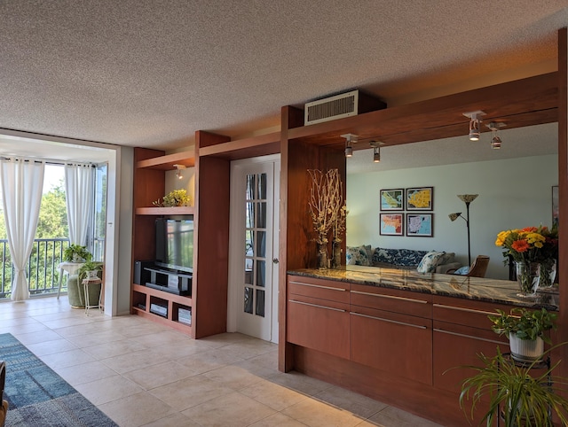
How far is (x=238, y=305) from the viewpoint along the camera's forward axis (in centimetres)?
489

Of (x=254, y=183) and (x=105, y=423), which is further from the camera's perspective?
(x=254, y=183)

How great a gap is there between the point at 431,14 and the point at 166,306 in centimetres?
453

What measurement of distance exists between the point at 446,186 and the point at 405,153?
1.51 ft

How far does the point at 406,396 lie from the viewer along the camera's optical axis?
2871mm

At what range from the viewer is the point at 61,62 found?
2660 mm

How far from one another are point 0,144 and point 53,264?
224cm

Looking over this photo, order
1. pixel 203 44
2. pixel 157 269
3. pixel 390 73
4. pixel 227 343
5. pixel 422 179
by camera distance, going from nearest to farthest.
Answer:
1. pixel 203 44
2. pixel 390 73
3. pixel 422 179
4. pixel 227 343
5. pixel 157 269

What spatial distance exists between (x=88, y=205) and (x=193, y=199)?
9.84 ft

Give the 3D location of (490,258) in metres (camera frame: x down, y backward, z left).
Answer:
(0.36, -3.22, -1.64)

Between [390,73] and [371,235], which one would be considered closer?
[390,73]

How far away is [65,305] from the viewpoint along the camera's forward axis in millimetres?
6156

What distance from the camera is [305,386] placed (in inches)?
128

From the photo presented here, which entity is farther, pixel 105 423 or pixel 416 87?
pixel 416 87

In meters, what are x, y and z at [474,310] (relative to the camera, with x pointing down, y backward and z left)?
(0.59, -2.46, -1.15)

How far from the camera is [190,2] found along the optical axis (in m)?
1.91

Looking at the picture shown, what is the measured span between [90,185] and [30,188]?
927 millimetres

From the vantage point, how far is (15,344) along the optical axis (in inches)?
164

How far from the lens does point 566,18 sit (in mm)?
2029

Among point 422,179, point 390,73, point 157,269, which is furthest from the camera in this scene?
point 157,269

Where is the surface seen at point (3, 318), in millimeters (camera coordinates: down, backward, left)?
(1359, -5238, 3618)

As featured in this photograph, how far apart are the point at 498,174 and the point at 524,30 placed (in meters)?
1.30

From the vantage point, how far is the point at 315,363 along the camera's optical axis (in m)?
3.46
